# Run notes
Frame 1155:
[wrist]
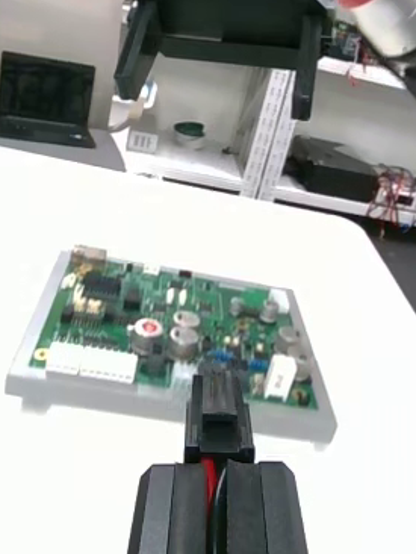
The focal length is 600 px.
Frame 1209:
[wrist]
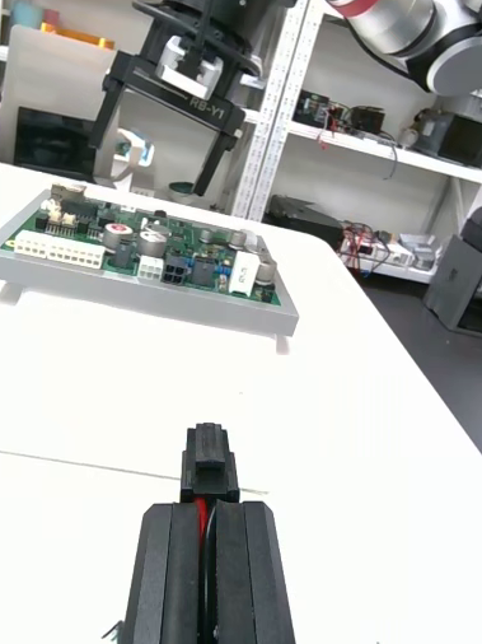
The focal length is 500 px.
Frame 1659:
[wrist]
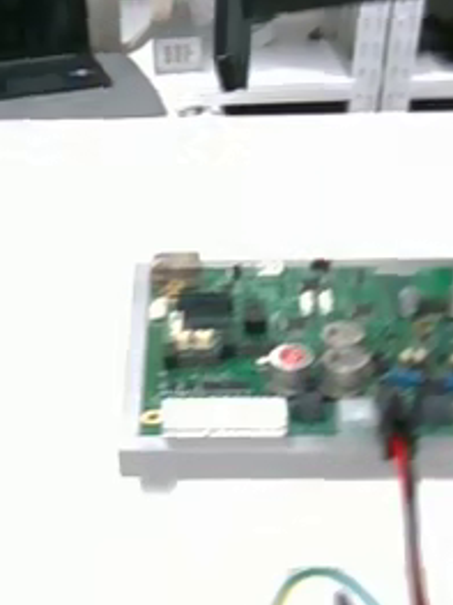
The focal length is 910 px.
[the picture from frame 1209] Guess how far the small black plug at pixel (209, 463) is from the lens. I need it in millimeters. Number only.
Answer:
117
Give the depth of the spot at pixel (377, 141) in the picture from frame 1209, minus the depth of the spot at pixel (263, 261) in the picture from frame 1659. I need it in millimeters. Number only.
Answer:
2243
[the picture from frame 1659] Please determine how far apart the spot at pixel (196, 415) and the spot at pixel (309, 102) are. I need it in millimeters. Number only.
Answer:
2482
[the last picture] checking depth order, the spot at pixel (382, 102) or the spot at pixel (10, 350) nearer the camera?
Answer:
spot at pixel (10, 350)
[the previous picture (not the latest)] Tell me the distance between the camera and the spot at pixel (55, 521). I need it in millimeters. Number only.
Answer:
319
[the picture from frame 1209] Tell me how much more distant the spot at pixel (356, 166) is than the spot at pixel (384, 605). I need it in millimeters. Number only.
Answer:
2713
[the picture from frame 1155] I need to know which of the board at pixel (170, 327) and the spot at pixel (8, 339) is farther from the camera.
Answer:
spot at pixel (8, 339)
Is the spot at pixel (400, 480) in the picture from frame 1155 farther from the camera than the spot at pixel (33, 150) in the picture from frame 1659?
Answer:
No
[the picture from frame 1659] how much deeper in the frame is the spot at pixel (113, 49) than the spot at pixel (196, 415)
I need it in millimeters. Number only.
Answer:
1663
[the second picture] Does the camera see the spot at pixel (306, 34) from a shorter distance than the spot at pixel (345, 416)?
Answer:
No
